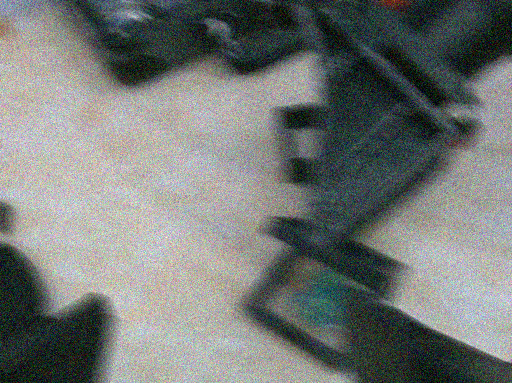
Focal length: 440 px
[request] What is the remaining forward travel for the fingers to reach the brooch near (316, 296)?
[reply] 6.4cm in the pointing direction.
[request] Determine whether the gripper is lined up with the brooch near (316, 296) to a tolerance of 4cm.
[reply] no
